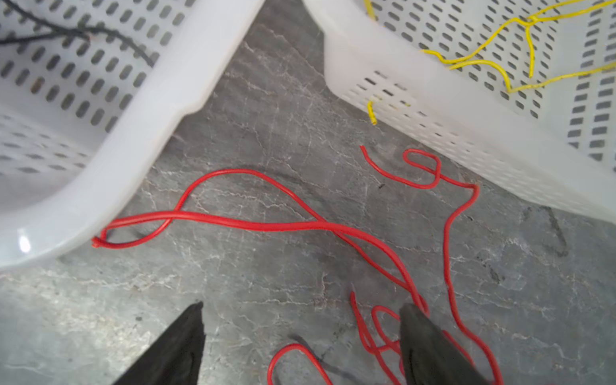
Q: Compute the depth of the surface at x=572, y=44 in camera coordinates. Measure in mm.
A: 235 mm
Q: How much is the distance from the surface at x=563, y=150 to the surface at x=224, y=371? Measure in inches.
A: 7.8 in
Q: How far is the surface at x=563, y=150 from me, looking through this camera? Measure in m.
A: 0.098 m
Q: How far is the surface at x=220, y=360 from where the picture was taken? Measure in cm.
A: 17.1 cm
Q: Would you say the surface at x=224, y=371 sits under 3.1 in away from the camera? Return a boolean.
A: false
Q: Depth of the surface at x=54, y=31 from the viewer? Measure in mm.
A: 155 mm
